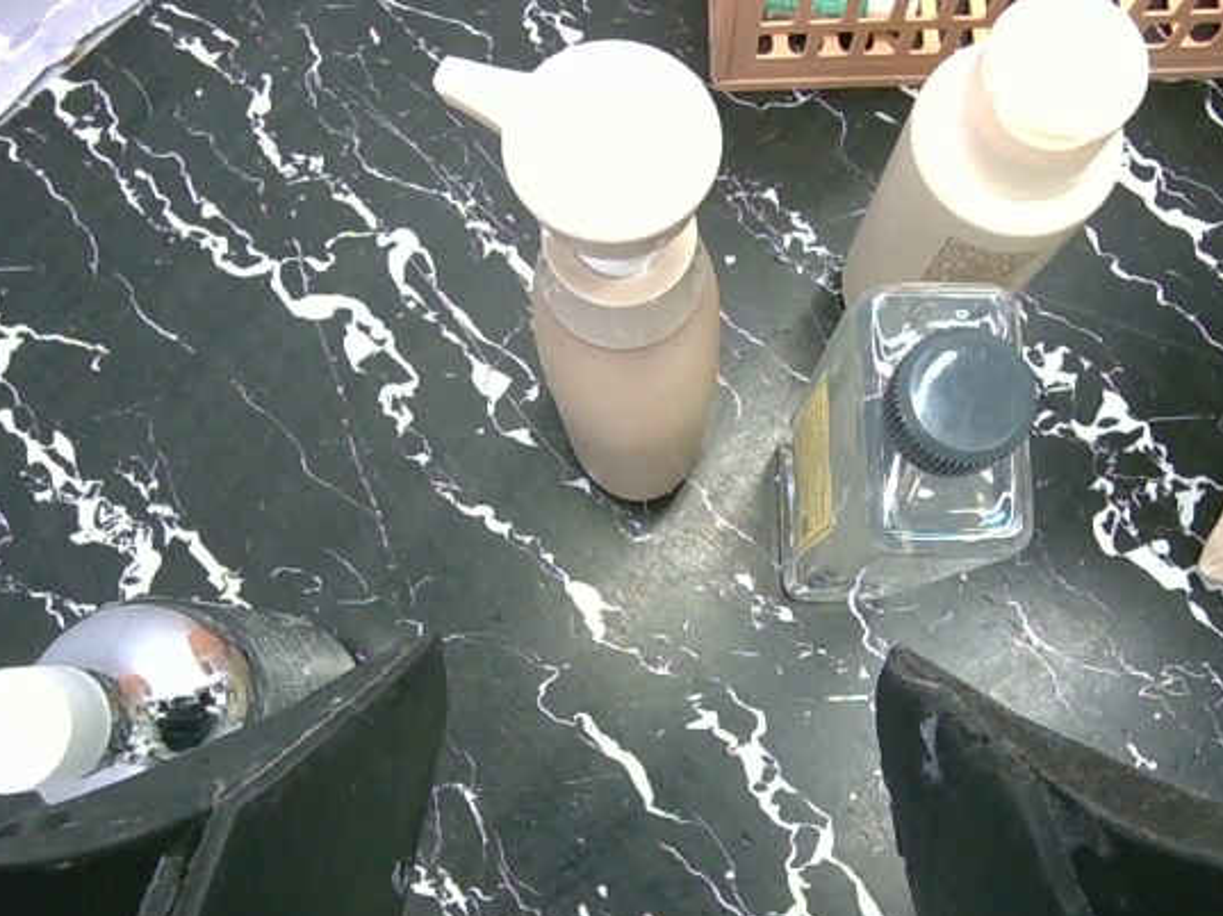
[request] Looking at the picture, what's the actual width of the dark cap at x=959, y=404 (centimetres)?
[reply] 4 centimetres
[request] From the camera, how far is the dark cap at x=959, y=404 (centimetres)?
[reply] 21 centimetres
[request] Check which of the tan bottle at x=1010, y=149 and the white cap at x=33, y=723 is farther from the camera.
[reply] The tan bottle
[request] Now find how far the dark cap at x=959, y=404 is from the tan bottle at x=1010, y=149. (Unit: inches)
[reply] 4 inches
